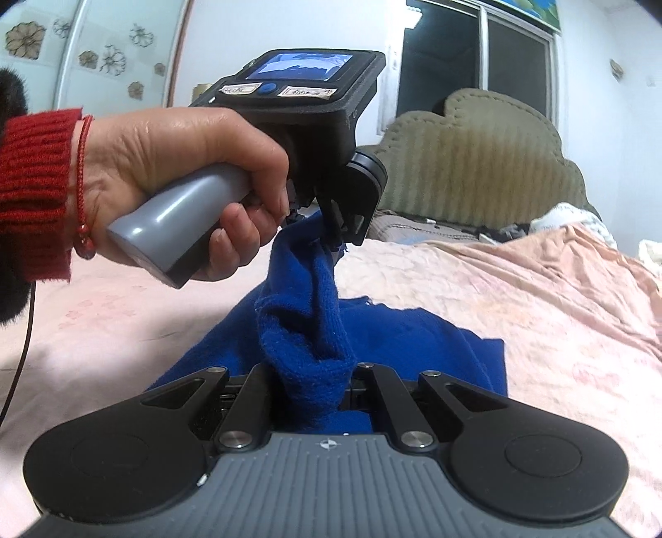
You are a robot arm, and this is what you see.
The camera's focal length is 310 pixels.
Input: Tell me how far into the scene the spot at pixel (467, 286) sits, measured from the camera. (Unit: feet)
Output: ~1.6 feet
Input: I want to know how far the spot at pixel (524, 108) is from the camera. (Unit: feet)
Output: ~4.3 feet
Input: Estimate depth: the spot at pixel (398, 53). (Unit: feet)
Output: ~4.3 feet
Input: I want the one farther from the camera, the spot at pixel (96, 229) or the spot at pixel (352, 47).
Output: the spot at pixel (352, 47)
Input: Check whether the spot at pixel (446, 150) lies at a greater depth than the spot at pixel (191, 198). (Y/N)
Output: Y
